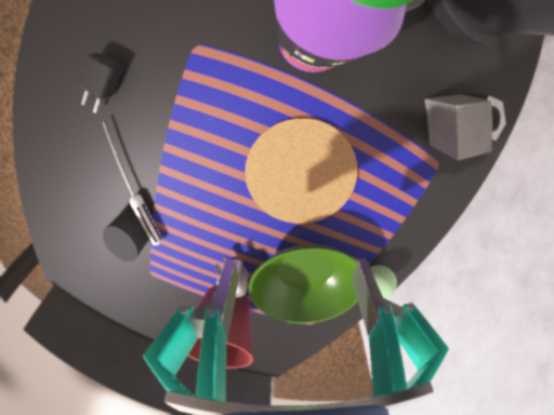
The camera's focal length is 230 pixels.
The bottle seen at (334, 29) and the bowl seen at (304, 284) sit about 24.2 cm from each other.
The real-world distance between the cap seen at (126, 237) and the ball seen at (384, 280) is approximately 26.2 cm.
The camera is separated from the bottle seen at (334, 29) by 5.2 cm.
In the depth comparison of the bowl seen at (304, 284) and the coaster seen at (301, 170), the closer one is the coaster.
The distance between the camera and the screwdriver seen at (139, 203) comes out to 19.4 cm.
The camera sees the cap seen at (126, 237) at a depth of 19.1 cm.
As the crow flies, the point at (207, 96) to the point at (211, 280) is 20.1 cm.
